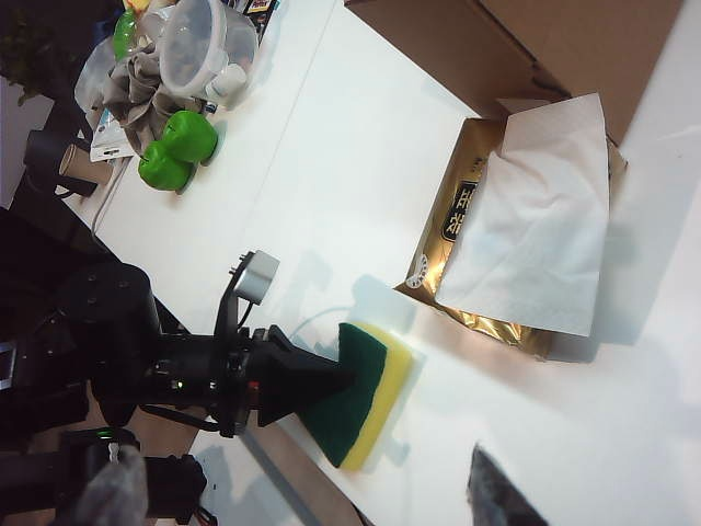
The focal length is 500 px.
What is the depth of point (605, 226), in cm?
27.0
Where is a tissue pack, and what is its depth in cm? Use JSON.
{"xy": [516, 241], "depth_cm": 28.8}
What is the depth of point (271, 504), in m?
0.470
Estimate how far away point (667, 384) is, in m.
0.264
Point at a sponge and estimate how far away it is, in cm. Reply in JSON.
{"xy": [372, 396], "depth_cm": 39.7}
